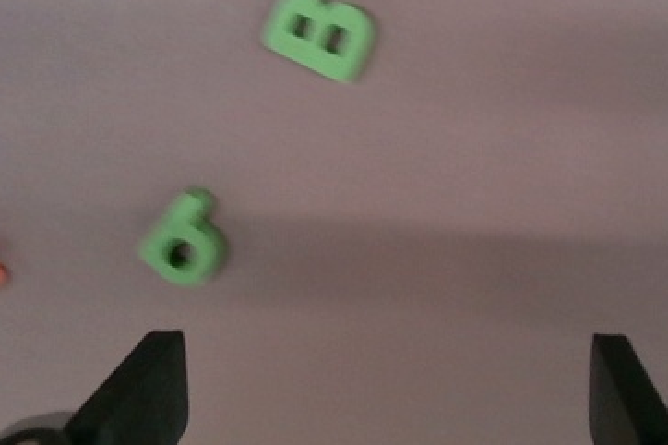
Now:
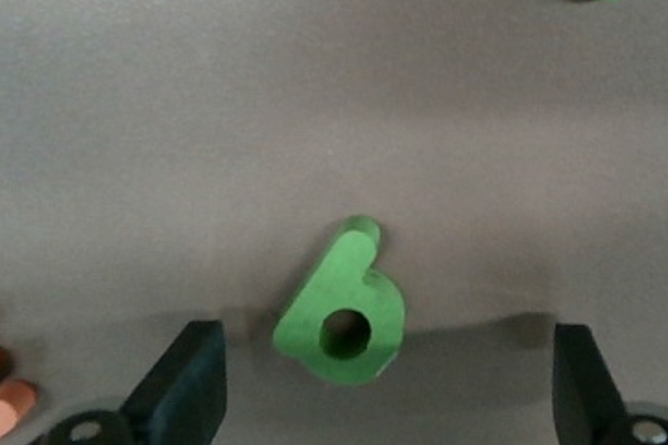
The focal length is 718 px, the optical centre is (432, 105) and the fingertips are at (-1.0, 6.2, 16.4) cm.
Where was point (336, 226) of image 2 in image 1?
[183, 191]
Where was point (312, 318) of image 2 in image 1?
[160, 242]
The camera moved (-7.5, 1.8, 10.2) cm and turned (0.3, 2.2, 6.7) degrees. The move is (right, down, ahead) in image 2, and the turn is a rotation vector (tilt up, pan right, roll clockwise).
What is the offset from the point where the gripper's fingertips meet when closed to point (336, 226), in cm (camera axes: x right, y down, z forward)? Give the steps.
In image 1: (183, 191)
Lens distortion: small
Without the rotation = (183, 191) rotated by (-0.3, -2.2, -6.7) degrees = (164, 227)
Parallax in x = 164 - 336 = -172 px
Pixels from centre = 164 - 432 = -268 px
Depth = (focal length * move right - pixels from centre * move ahead) / parallax = (718 * (-7.5) - (-268) * 10.2) / (-172) = (-5385 - (-2733.6)) / (-172) = -2651.4 / (-172) = 15.4 cm
Right of the camera = (x - centre x) * depth / focal length = (336 - 432) * 15.4 / 718 = -2.1 cm
Down from the camera = (y - centre y) * depth / focal length = (226 - 105) * 15.4 / 718 = 2.6 cm
Offset = (right, down, depth) - fingertips = (-2.1, 2.6, 15.4) - (-1.0, 6.2, 16.4) = (-1.1, -3.6, -1.0) cm
If I closed now, would that point be between the fingertips? no
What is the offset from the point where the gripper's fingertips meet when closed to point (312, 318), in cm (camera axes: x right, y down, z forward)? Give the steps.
In image 1: (160, 242)
Lens distortion: small
Without the rotation = (160, 242) rotated by (-0.3, -2.2, -6.7) degrees = (146, 281)
Parallax in x = 146 - 312 = -166 px
Pixels from centre = 146 - 432 = -286 px
Depth = (focal length * move right - pixels from centre * move ahead) / parallax = (718 * (-7.5) - (-286) * 10.2) / (-166) = (-5385 - (-2917.2)) / (-166) = -2467.8 / (-166) = 14.9 cm
Right of the camera = (x - centre x) * depth / focal length = (312 - 432) * 14.9 / 718 = -2.5 cm
Down from the camera = (y - centre y) * depth / focal length = (318 - 105) * 14.9 / 718 = 4.4 cm
Offset = (right, down, depth) - fingertips = (-2.5, 4.4, 14.9) - (-1.0, 6.2, 16.4) = (-1.5, -1.8, -1.5) cm
If I closed now, would that point be between the fingertips? no
